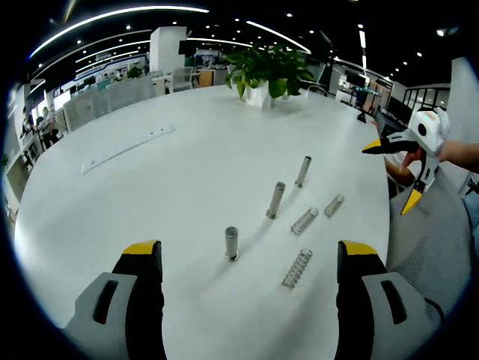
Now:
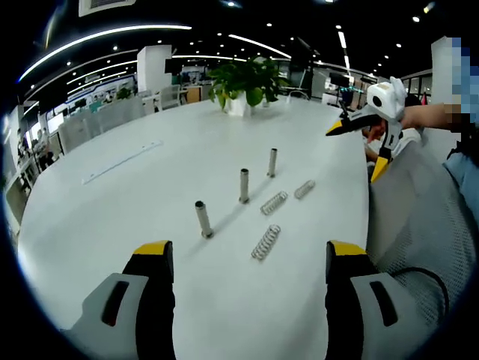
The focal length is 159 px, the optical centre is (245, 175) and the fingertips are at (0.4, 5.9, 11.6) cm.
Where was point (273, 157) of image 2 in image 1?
[306, 166]
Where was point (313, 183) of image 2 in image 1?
[342, 198]
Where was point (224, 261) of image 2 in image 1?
[252, 289]
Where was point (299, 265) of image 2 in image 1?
[328, 293]
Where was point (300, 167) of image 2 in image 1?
[328, 178]
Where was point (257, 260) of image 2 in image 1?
[288, 288]
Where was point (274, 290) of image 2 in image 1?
[303, 320]
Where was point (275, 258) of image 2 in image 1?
[305, 286]
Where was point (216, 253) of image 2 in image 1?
[243, 278]
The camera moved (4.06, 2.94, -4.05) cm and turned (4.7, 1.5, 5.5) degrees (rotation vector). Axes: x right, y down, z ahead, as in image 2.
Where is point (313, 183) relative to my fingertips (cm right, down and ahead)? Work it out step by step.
Same point in image 1: (342, 198)
Lens distortion: too large to triangulate
Depth by eye ~ 28.0 cm
Right of the camera ~ 12.8 cm
Down from the camera ~ 1.5 cm
From the fingertips = (right, down, depth) - fingertips = (12.8, 1.5, 28.0) - (0.4, 5.9, 11.6) = (12.4, -4.4, 16.4) cm
Would the fingertips close on that exact spot? no
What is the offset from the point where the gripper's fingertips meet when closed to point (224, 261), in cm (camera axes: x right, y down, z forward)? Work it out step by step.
Same point in image 1: (252, 289)
Lens distortion: too large to triangulate
Depth by eye ~ 16.7 cm
Right of the camera ~ -2.5 cm
Down from the camera ~ 10.1 cm
From the fingertips = (right, down, depth) - fingertips = (-2.5, 10.1, 16.7) - (0.4, 5.9, 11.6) = (-2.9, 4.2, 5.1) cm
Would the fingertips close on that exact spot? no
